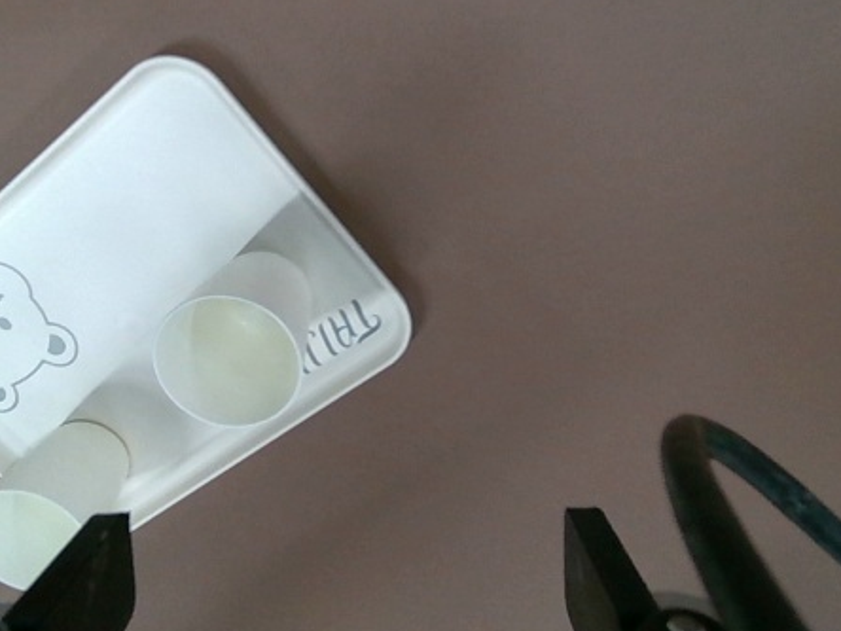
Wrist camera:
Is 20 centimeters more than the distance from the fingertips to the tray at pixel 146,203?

No

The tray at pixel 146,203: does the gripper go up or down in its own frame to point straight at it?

Up

